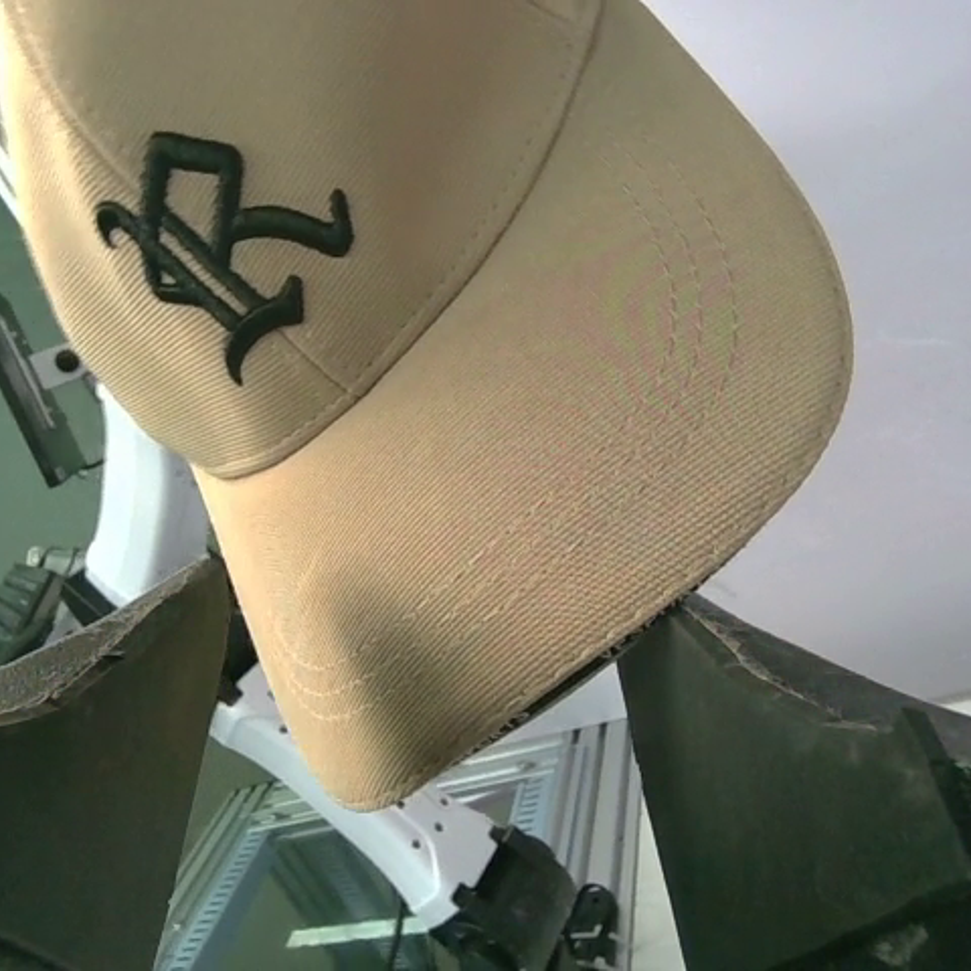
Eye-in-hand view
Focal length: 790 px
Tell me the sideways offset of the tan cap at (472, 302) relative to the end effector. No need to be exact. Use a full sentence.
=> The sideways correction needed to align the end effector with the tan cap at (472, 302) is 0.01 m to the right.
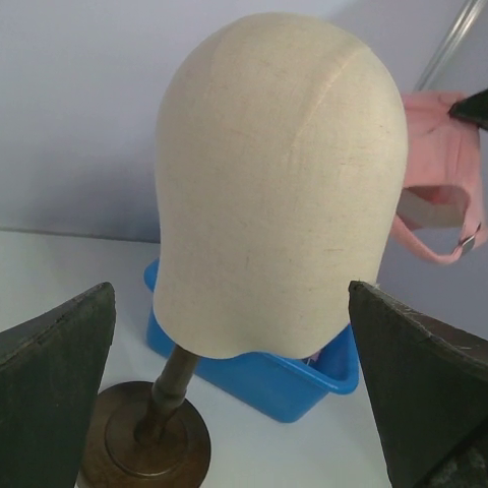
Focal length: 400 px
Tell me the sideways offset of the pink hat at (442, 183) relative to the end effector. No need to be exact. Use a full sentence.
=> The sideways correction needed to align the end effector with the pink hat at (442, 183) is 0.18 m to the right.
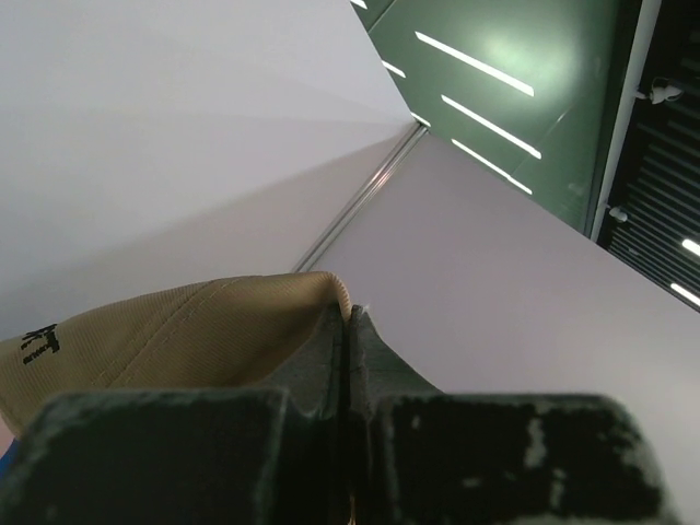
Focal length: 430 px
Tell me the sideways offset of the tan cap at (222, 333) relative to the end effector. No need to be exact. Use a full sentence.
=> The sideways correction needed to align the end effector with the tan cap at (222, 333) is 0.04 m to the left.
